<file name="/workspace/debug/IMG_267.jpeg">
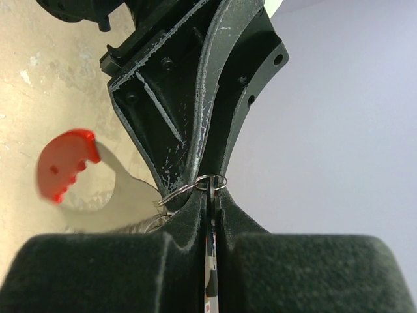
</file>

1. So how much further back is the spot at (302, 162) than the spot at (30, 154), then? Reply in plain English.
From the camera, the spot at (302, 162) is more distant than the spot at (30, 154) by 22.9 cm.
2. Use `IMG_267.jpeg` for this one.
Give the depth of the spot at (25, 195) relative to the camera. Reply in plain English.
The estimated depth of the spot at (25, 195) from the camera is 45.6 cm.
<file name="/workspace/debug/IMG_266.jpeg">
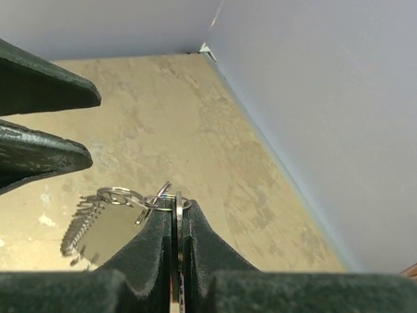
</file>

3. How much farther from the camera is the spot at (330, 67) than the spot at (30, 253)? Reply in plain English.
Behind the spot at (30, 253), at a greater camera distance, sits the spot at (330, 67), by 19.7 cm.
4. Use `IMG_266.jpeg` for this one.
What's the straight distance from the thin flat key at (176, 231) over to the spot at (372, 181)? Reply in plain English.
Going straight from the thin flat key at (176, 231) to the spot at (372, 181) covers 60.2 cm.
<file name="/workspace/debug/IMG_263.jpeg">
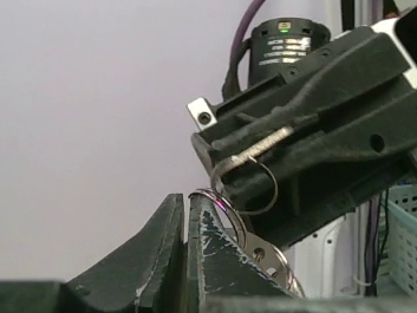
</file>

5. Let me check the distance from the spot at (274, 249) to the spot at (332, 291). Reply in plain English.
distance from the spot at (274, 249) to the spot at (332, 291) is roughly 39.2 cm
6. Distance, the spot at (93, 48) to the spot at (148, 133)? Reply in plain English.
The vector from the spot at (93, 48) to the spot at (148, 133) has a length of 15.1 cm.
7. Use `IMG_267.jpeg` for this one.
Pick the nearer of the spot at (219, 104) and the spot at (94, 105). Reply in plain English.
Of the spot at (219, 104) and the spot at (94, 105), the camera is closer to the spot at (219, 104).
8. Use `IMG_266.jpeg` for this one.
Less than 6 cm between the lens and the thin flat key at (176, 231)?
No
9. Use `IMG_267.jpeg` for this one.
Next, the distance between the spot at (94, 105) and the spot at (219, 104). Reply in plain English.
A string stretched from the spot at (94, 105) to the spot at (219, 104) would measure 52.2 cm.
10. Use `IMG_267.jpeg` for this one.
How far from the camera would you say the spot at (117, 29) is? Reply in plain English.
The estimated depth of the spot at (117, 29) from the camera is 66.9 cm.
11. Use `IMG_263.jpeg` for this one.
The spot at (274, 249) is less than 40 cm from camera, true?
Yes
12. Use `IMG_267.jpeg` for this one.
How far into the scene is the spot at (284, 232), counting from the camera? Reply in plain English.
The distance between the lens and the spot at (284, 232) is 68.0 cm.
